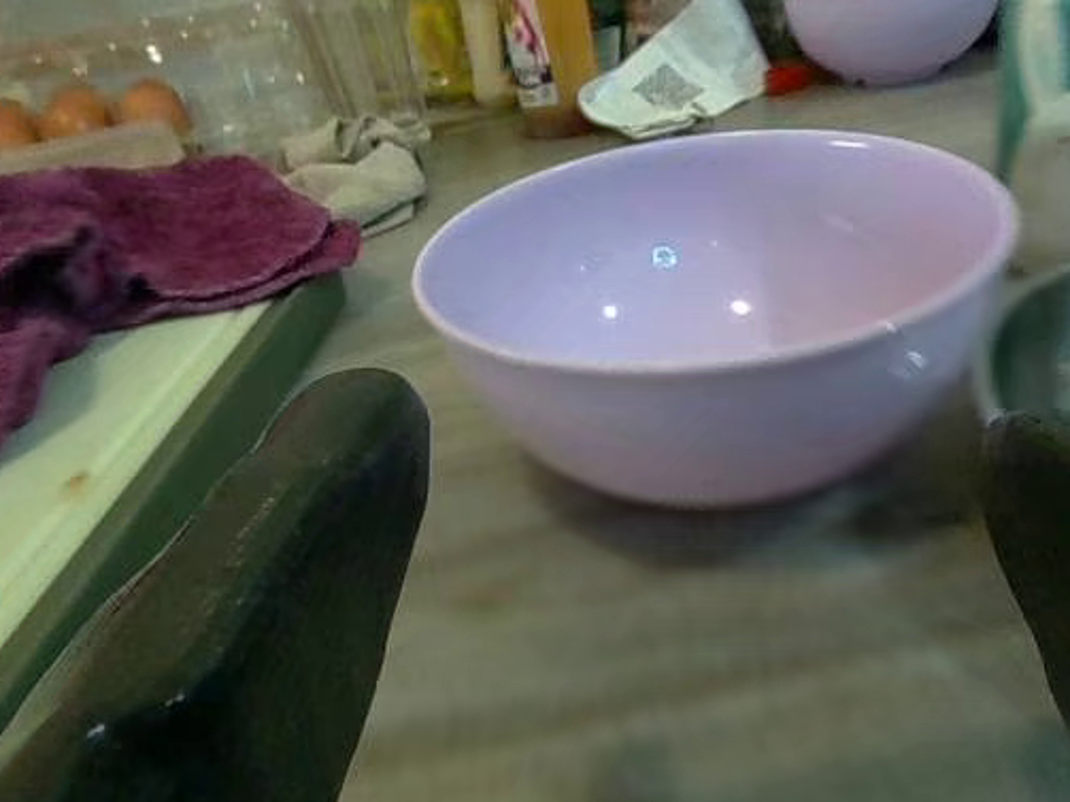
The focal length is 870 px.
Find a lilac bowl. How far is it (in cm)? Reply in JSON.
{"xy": [717, 320], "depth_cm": 26.8}
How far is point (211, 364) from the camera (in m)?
0.288
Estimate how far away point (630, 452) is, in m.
0.178
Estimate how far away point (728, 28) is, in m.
0.576
